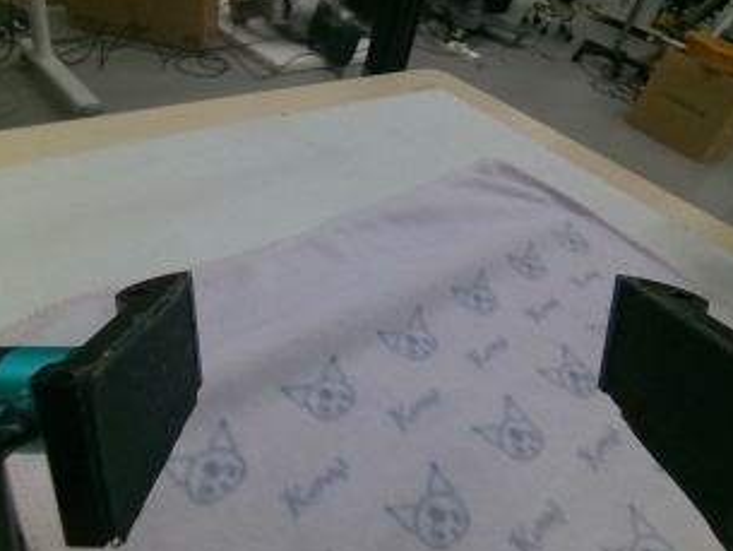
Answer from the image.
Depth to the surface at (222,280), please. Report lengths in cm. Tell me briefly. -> Looks like 24.7 cm.
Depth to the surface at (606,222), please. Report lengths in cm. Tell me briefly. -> Looks like 38.0 cm.
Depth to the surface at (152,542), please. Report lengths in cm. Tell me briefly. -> Looks like 15.6 cm.
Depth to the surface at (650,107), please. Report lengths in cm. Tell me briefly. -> Looks like 258.0 cm.
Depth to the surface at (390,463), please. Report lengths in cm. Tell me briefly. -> Looks like 19.6 cm.
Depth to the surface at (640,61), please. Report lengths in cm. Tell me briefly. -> Looks like 322.6 cm.
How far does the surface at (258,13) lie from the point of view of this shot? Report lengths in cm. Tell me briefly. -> 228.7 cm from the camera.
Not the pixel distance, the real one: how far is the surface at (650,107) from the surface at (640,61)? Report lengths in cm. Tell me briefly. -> 85.9 cm or so.
